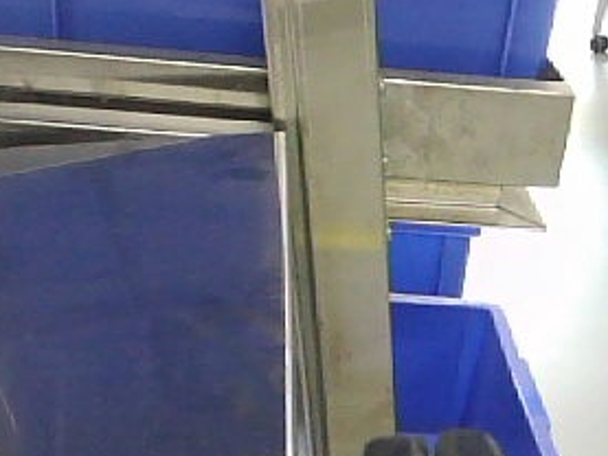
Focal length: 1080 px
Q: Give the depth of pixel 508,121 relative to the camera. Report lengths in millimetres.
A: about 706 mm
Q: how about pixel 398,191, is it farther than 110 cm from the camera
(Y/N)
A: N
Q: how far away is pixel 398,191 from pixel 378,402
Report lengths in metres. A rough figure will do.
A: about 0.14 m
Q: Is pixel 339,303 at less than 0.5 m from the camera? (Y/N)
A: N
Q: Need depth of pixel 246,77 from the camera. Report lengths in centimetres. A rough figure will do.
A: about 67 cm
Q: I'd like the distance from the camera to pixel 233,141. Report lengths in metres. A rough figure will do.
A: about 0.64 m
